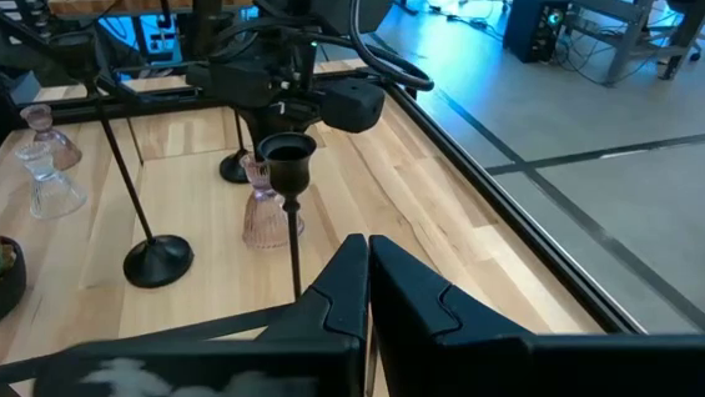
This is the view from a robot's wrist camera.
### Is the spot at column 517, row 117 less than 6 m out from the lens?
Yes

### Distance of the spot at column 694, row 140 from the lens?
2.73 m

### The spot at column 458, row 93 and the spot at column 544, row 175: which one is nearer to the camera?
The spot at column 544, row 175

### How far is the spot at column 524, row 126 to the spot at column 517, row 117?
0.12 m

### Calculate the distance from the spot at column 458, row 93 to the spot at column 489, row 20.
2.01 m

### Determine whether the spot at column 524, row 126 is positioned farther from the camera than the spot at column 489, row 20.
No

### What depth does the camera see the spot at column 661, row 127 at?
2.86 m

